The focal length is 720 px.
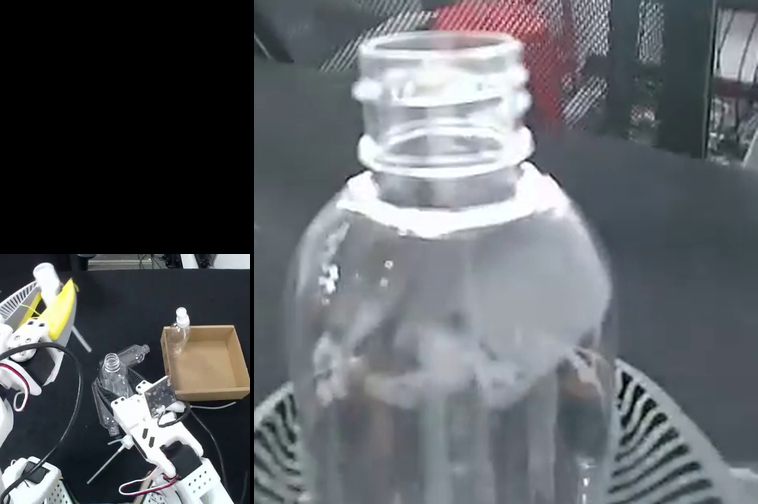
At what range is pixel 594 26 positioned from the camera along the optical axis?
1.992ft

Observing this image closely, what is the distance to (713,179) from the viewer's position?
19.50 inches

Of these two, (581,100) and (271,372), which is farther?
(581,100)

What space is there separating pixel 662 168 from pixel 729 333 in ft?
0.56

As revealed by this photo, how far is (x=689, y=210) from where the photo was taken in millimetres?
469

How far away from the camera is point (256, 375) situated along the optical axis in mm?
369

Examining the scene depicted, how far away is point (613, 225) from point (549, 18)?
24.5 cm

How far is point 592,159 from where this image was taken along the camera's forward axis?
53.3cm

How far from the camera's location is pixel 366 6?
70.7 cm

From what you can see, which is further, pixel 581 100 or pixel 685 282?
pixel 581 100

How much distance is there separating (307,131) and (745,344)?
1.286 feet

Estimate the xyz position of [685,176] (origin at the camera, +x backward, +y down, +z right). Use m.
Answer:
(-0.502, -0.052, 0.124)

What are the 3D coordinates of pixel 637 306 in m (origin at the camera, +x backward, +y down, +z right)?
(-0.397, 0.030, 0.072)

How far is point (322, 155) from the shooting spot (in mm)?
559

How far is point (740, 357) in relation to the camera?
36.0cm

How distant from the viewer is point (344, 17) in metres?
0.73

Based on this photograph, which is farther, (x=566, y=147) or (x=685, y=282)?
(x=566, y=147)

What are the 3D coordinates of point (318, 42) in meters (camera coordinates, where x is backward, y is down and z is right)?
(-0.770, -0.223, -0.199)

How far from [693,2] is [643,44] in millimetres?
55

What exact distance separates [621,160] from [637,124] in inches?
5.23

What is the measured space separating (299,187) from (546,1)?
0.863 feet
